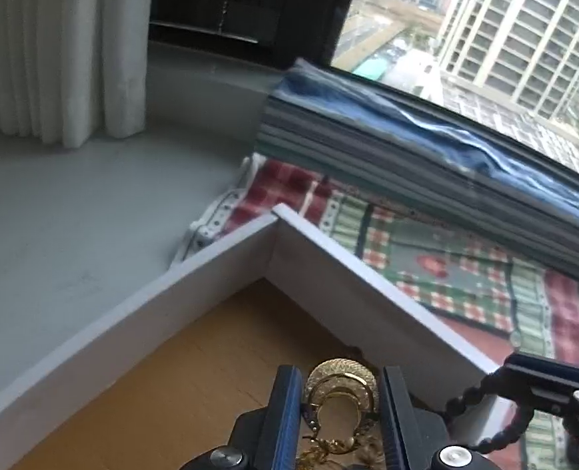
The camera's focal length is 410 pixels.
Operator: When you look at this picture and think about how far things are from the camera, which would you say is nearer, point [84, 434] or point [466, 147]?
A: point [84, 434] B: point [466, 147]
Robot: A
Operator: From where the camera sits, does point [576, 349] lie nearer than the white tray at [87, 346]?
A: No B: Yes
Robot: A
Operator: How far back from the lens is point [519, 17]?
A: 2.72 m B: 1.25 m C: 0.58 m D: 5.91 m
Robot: C
